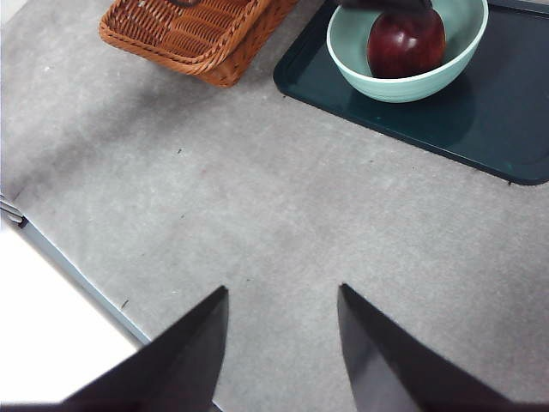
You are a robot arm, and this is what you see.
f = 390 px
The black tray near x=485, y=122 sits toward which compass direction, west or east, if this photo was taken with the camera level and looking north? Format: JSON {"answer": "east"}
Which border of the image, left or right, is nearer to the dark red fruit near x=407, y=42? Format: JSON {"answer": "right"}
